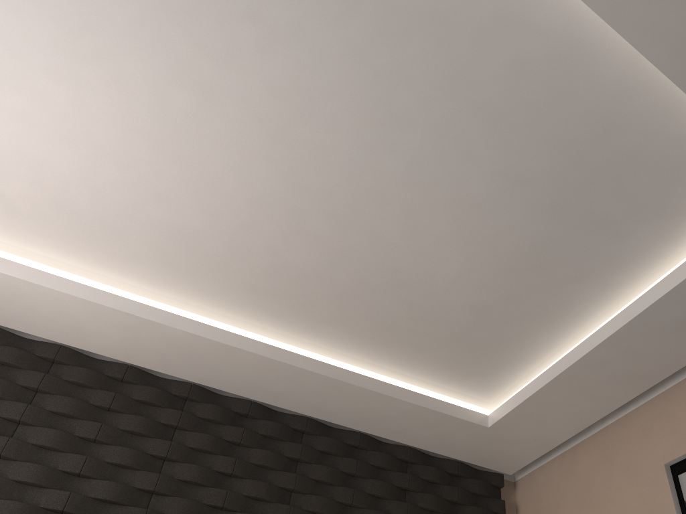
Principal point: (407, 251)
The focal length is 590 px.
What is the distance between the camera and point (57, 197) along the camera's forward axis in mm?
2952

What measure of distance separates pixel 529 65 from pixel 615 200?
83cm

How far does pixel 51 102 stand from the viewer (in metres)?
2.54

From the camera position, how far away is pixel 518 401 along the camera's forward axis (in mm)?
3790

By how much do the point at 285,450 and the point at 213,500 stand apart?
547mm

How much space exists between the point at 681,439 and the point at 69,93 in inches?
139

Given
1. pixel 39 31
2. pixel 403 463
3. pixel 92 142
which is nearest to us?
pixel 39 31

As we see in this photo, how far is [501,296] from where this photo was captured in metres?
3.30

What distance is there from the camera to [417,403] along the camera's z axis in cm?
386

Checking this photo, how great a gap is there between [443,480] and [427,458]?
0.19 m

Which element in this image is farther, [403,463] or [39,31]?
[403,463]

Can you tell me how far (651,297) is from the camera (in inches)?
118

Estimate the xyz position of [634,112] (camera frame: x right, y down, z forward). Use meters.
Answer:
(0.93, -0.57, 2.41)

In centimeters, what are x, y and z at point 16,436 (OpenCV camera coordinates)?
(-214, 101, 322)

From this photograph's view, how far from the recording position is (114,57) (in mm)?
2372

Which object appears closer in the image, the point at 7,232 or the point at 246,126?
the point at 246,126

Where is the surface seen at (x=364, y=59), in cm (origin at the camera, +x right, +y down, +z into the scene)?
(-17, -75, 231)

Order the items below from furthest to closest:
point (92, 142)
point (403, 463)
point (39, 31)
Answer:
point (403, 463) > point (92, 142) > point (39, 31)

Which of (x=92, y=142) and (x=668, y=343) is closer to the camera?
(x=92, y=142)

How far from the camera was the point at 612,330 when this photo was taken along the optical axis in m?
3.19

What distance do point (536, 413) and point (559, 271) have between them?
1205 mm

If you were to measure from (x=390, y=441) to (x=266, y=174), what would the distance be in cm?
242

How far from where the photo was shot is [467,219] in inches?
114
